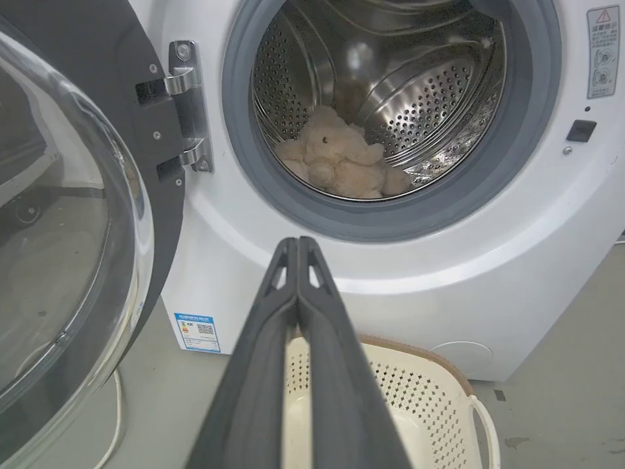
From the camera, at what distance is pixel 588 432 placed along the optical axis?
0.543 metres

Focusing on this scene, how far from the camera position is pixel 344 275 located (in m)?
0.464

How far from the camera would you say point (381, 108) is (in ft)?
2.250

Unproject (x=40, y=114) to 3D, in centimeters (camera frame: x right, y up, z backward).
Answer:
(-16.1, 7.1, -17.4)

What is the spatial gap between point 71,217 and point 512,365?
2.143 ft

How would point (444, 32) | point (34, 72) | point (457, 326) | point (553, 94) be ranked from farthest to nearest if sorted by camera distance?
point (444, 32)
point (457, 326)
point (553, 94)
point (34, 72)

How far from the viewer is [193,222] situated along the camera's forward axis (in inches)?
15.97

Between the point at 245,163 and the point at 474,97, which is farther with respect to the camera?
the point at 474,97

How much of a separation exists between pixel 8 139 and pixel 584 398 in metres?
0.881

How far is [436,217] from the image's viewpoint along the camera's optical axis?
0.398 meters

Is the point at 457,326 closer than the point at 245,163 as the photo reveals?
No

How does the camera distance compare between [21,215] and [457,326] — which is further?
[457,326]

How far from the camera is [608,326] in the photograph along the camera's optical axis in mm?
722

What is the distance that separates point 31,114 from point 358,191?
0.490 meters

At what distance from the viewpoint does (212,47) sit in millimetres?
301

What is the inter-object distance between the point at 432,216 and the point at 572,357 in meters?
0.542

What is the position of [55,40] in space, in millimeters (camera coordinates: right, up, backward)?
(-169, 127, -190)

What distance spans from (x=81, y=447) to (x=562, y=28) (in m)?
0.813

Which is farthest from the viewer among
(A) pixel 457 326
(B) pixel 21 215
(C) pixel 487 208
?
(A) pixel 457 326

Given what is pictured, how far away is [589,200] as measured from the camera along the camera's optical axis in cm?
34.7

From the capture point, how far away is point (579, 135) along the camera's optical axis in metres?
0.324

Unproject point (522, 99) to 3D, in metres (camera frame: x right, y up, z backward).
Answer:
(0.210, 0.136, -0.318)

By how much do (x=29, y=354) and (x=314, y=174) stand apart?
464 mm
